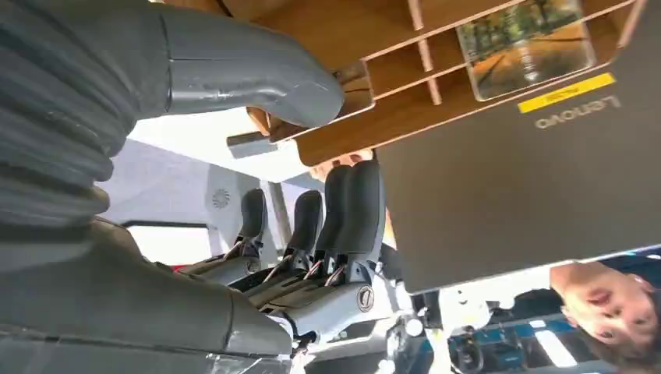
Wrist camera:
Find the laptop. Give the pixel, then the depth in centimetres. If something is missing from the image, reply n/a. Answer: 514,187, 28.5 cm
Does the spot at 606,220 fall at a range of less than 40 cm from the camera? Answer yes or no. Answer: Yes.
Give the depth of the spot at 617,195 relative to the camera. Answer: 25.0 cm.
